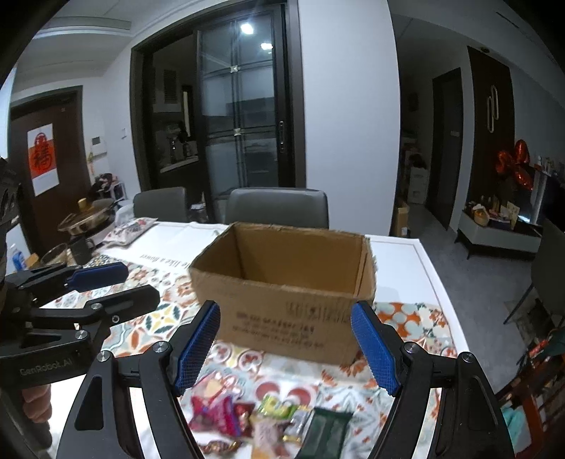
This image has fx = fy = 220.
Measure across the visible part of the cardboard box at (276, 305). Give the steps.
Physical size ≈ 20.1 cm
Edge pixels: (269, 352), (290, 227)
Apparent size = √((290 - 269)² + (352 - 227)²) = 127 px
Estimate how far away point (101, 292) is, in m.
0.427
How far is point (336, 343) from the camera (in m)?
0.251
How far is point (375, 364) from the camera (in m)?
0.081
